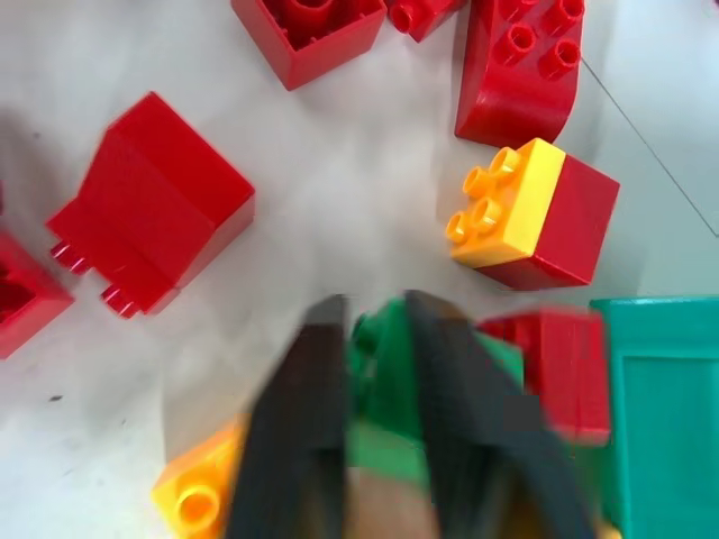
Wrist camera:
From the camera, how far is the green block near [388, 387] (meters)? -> approximately 0.092 m
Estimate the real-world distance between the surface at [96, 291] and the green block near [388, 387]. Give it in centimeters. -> approximately 8.2 cm
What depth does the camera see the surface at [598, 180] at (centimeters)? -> approximately 12.0 cm
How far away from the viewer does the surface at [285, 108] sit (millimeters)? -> approximately 134 mm
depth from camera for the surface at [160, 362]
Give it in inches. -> approximately 4.7 in
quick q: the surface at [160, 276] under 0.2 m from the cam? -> yep
